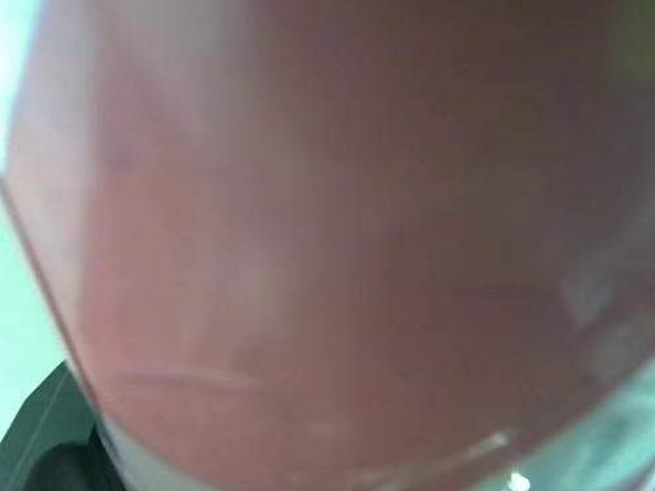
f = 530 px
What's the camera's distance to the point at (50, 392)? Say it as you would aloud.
Seven centimetres
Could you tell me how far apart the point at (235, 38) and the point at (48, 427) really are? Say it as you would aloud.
Eight centimetres
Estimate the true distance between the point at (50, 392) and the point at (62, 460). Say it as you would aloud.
One centimetre
